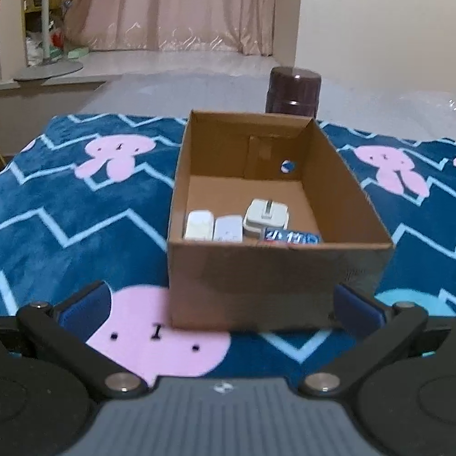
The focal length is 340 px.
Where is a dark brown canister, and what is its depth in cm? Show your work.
Location: (294, 91)
Endpoints: (268, 88), (319, 95)
Apparent size = √((319 - 268)² + (95 - 88)²) = 51 px
Physical size ≈ 10.7 cm
Depth = focal length × physical size / apparent size = 340 × 10.7 / 51 = 71.3 cm
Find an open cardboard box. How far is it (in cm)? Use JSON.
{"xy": [269, 282], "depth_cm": 30.5}
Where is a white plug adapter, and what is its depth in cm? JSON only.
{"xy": [265, 214], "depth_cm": 48.8}
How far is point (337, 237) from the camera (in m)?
0.439
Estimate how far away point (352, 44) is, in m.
1.364
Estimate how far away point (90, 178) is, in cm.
58.9
